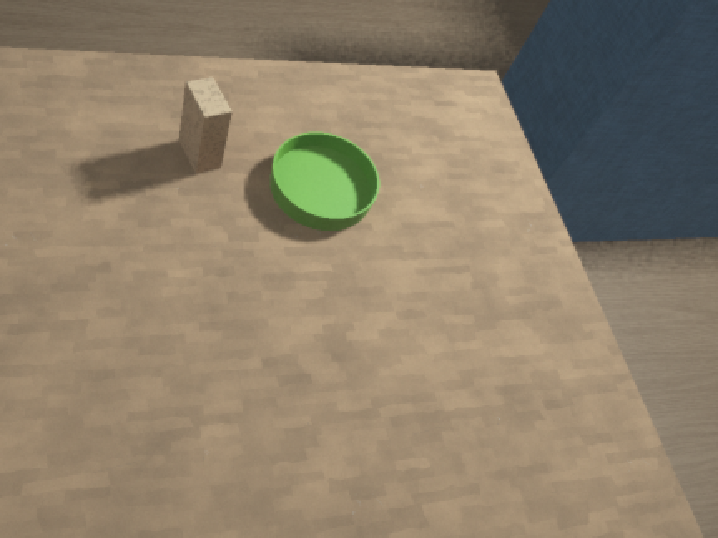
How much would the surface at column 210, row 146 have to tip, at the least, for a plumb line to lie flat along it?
0 degrees
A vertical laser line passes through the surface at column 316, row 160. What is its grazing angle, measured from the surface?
90 degrees
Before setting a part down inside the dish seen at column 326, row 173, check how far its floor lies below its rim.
0.8 inches
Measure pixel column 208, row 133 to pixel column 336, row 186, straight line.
6.0 inches
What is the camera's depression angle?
54 degrees
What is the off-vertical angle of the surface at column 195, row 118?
1 degree
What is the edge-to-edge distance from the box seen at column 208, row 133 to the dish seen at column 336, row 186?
2.0 inches
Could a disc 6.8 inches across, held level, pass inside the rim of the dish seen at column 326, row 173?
no
